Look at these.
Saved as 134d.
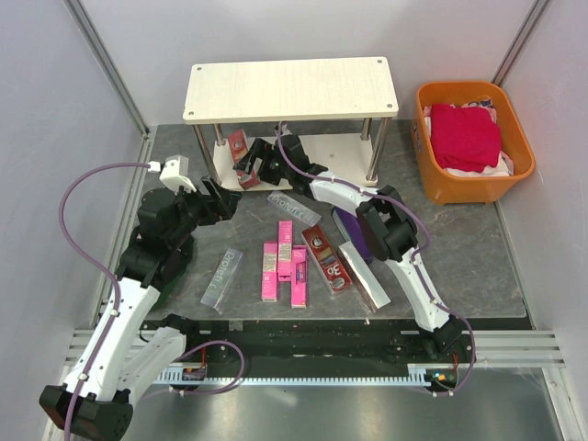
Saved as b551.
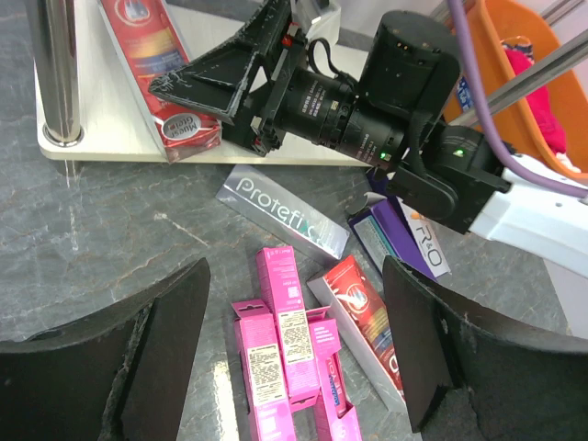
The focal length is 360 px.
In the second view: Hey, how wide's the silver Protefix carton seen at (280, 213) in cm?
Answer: 5.4 cm
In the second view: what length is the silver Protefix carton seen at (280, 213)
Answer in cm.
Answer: 16.7 cm
